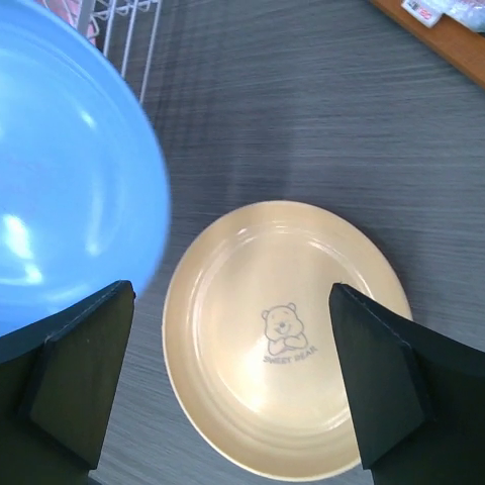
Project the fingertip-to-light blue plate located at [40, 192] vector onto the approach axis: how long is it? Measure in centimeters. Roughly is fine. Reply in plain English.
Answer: About 8 centimeters.
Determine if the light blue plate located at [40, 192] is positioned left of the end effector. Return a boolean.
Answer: True
